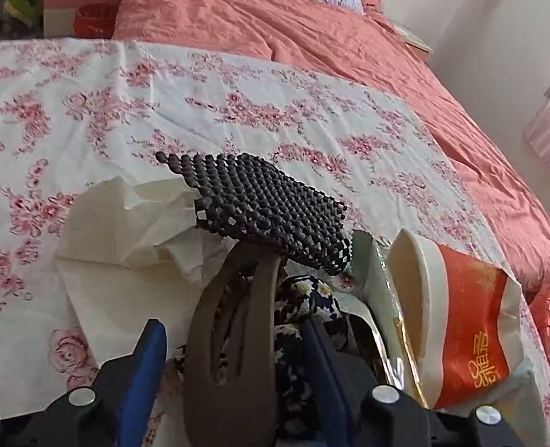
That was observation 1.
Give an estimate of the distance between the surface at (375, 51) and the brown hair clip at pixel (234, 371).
1.624m
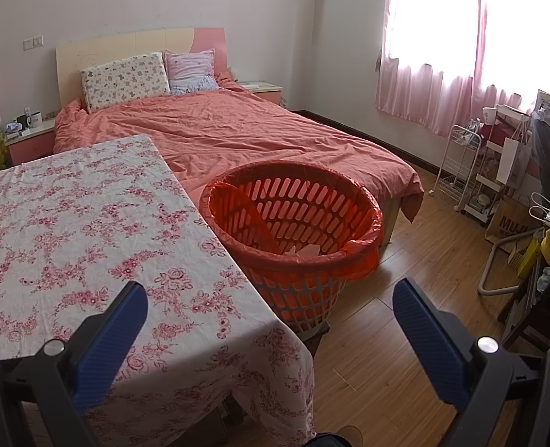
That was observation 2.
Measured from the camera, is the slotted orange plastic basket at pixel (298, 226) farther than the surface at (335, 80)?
No
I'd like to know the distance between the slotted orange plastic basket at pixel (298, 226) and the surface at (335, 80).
2.786m
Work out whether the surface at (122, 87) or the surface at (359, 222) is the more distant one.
The surface at (122, 87)
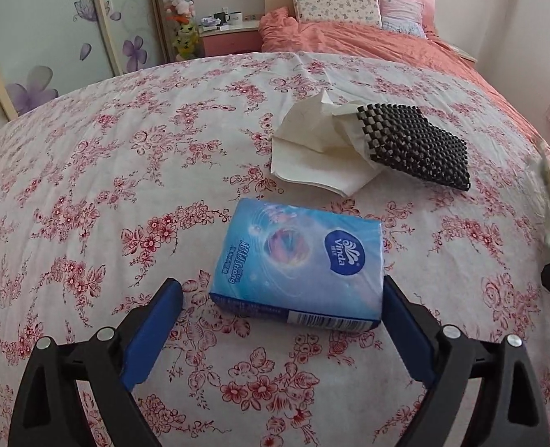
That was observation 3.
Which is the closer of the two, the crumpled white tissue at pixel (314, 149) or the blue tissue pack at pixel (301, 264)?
The blue tissue pack
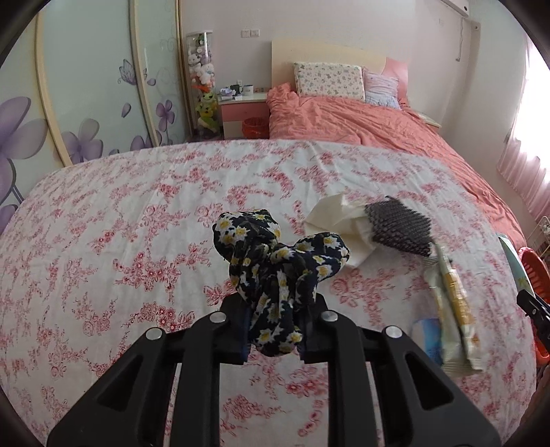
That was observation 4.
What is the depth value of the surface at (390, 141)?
1.068m
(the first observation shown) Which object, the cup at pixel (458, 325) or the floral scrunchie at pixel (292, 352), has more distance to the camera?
The cup
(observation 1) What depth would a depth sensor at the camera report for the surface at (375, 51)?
1.433m
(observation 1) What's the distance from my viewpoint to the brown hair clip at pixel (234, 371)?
0.103m
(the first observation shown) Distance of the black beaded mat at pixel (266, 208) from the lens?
0.150m
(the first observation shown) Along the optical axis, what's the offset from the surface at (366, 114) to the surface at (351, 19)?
1.334m
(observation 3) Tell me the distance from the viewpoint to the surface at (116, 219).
0.143m
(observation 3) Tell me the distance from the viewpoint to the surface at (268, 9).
1.424m
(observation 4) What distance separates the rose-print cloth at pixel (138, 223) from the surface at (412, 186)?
0.406m
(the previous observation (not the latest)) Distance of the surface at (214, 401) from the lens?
0.089m
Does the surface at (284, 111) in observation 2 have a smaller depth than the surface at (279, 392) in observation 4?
No
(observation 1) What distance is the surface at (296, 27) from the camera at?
1.307m
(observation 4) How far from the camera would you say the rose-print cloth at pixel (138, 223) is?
0.226m
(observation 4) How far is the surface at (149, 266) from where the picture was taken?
0.188m
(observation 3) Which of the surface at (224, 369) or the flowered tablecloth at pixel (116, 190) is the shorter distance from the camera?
The surface at (224, 369)
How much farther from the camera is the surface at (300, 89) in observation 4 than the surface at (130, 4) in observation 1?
0.531m
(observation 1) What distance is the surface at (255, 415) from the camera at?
0.091m
